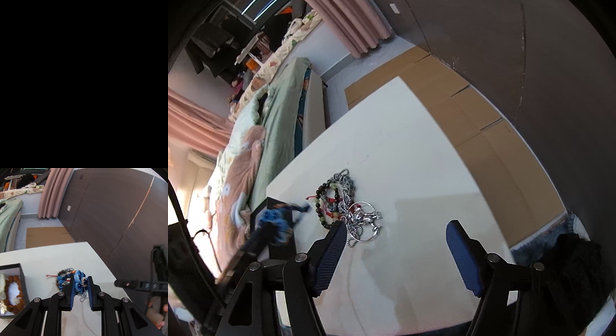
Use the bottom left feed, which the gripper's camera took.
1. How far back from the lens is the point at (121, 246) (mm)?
602 millimetres.
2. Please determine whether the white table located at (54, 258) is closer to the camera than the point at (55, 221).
Yes.
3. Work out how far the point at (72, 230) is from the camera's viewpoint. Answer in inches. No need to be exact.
46 inches or so.
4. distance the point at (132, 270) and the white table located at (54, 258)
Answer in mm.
Roughly 573 millimetres in a straight line.
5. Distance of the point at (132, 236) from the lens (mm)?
It's 513 millimetres away.
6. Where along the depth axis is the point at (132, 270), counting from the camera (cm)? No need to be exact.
It's 53 centimetres away.
